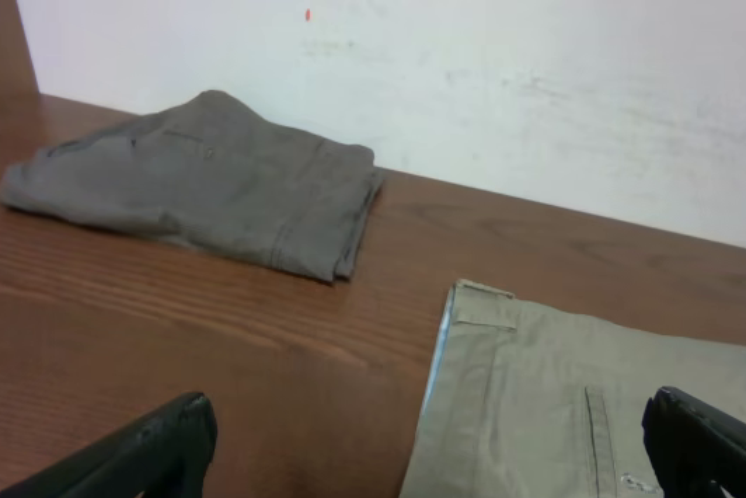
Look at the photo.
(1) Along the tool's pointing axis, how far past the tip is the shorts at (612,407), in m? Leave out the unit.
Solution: 0.168
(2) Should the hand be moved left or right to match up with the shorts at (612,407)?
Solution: right
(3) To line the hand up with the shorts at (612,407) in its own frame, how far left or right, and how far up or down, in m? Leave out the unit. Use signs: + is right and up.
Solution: 0.128, -0.165
